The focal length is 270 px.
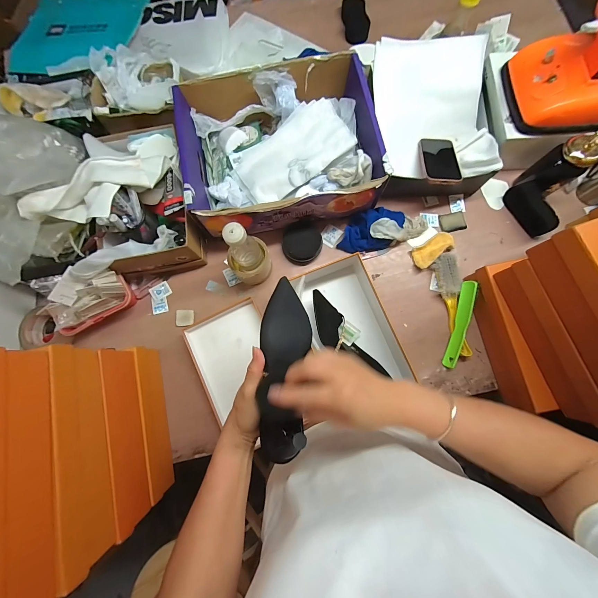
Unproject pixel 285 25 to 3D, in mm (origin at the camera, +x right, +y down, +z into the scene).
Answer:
(-41, -817, 814)

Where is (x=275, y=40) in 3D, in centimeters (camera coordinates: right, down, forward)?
(-6.6, -72.1, 76.1)

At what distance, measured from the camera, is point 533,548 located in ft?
0.61

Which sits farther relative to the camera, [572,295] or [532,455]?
[572,295]

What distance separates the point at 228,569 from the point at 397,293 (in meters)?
0.55

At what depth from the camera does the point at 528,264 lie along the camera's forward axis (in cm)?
45.8

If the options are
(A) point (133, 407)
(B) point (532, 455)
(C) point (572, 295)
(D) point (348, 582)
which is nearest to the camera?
(D) point (348, 582)

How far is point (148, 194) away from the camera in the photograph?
0.60m

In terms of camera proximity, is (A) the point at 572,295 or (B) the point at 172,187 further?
(B) the point at 172,187

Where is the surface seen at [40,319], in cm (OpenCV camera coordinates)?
(-60.1, 4.7, 63.4)

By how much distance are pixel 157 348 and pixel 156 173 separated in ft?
1.26

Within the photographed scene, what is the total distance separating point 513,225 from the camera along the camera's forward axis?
651 millimetres

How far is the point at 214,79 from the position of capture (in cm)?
59.0

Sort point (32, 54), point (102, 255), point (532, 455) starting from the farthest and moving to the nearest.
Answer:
point (32, 54) → point (102, 255) → point (532, 455)

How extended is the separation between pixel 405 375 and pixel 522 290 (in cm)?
27.0

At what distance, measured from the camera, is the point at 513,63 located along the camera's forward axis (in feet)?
1.88

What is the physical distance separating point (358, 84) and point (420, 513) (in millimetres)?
721

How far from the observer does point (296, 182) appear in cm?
60.3

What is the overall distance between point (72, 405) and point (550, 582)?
0.52 meters

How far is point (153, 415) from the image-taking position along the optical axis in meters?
0.55

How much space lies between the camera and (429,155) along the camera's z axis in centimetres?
62.4

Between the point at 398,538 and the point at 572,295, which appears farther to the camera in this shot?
the point at 572,295

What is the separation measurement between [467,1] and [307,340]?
0.76m
